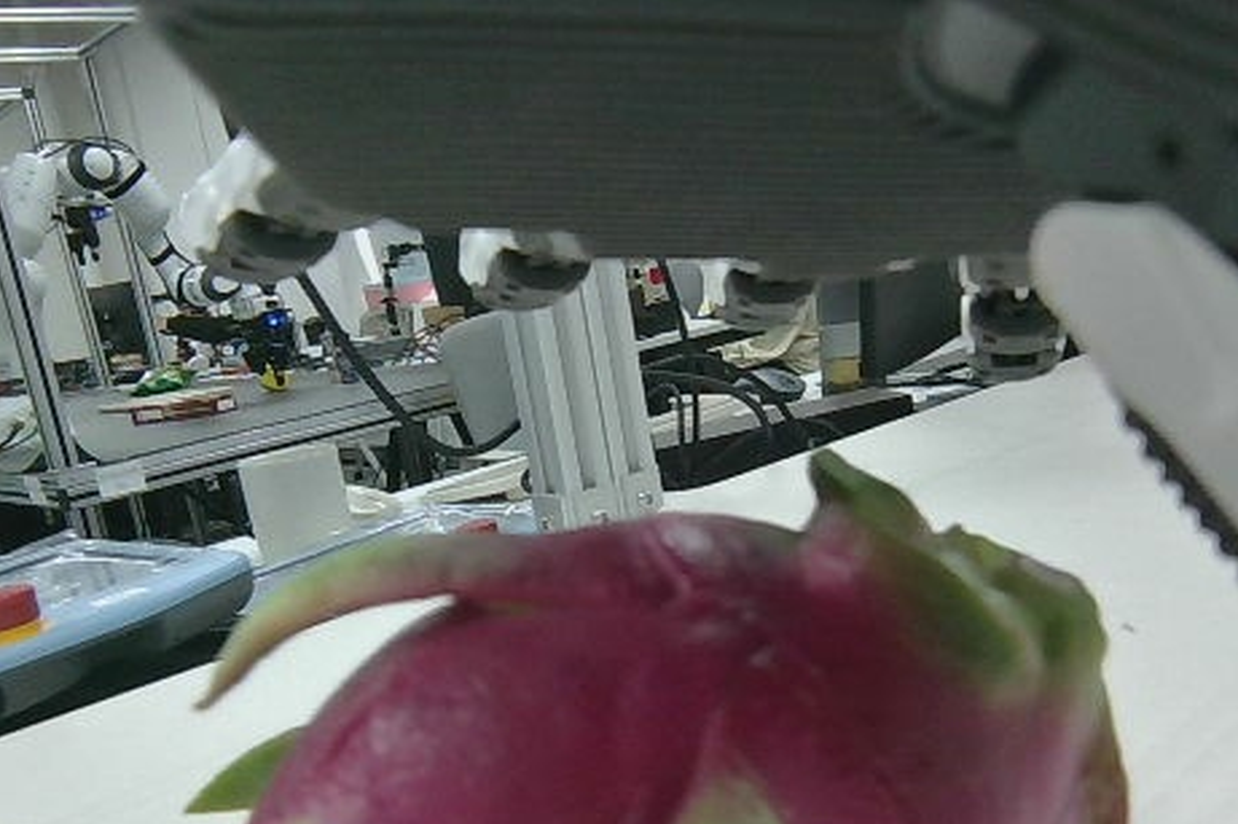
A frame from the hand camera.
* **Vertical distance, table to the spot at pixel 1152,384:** 128 millimeters
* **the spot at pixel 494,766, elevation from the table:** 91 millimeters
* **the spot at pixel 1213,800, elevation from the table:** 0 millimeters
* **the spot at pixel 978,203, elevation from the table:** 140 millimeters
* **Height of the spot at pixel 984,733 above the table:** 83 millimeters
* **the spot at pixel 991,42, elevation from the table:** 149 millimeters
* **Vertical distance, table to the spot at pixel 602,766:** 90 millimeters
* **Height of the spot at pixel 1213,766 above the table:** 0 millimeters
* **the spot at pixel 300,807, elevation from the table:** 87 millimeters
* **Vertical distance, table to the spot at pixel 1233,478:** 122 millimeters
